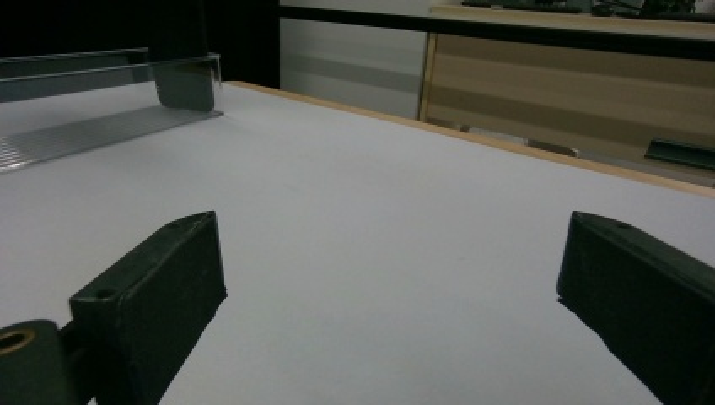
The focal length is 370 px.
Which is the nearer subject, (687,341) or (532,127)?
(687,341)

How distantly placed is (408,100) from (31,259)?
56.98 inches

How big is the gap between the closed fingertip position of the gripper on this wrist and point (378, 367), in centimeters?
8.4

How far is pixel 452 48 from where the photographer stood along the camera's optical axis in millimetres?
1378

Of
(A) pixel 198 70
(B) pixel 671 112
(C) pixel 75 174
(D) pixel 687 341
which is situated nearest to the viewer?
(D) pixel 687 341

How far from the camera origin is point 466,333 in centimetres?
18.3

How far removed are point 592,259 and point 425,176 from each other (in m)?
0.262

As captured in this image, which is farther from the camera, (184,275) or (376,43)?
(376,43)

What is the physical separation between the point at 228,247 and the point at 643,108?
1352mm

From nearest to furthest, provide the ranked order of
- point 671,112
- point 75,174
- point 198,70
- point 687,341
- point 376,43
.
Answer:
point 687,341, point 75,174, point 198,70, point 671,112, point 376,43

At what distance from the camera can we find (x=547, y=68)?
1.228m

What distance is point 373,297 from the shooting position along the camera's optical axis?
20.2 cm

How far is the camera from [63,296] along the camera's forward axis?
193 mm

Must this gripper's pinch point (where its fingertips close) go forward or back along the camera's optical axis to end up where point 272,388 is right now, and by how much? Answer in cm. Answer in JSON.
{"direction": "forward", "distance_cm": 4.1}

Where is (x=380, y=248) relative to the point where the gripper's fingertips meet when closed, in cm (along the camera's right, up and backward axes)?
(0.7, -2.2, -12.9)

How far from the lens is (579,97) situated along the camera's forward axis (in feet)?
3.961

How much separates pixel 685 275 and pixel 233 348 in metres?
0.166

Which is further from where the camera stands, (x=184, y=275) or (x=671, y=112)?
(x=671, y=112)

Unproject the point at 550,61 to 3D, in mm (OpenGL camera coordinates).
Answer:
(650, 474, -1213)

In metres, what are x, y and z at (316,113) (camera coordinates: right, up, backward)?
(-0.054, 0.121, -0.496)

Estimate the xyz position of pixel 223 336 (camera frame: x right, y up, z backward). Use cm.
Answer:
(-6.4, -6.4, -17.6)

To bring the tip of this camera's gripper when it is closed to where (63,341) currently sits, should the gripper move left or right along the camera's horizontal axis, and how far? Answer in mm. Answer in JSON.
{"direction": "left", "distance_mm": 54}

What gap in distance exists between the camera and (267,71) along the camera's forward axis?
156.4cm

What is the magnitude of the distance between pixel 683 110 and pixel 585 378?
130.1 cm

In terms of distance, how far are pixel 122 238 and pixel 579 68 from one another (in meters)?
1.365

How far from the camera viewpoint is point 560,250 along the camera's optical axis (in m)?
0.249

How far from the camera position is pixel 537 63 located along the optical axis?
1239 mm
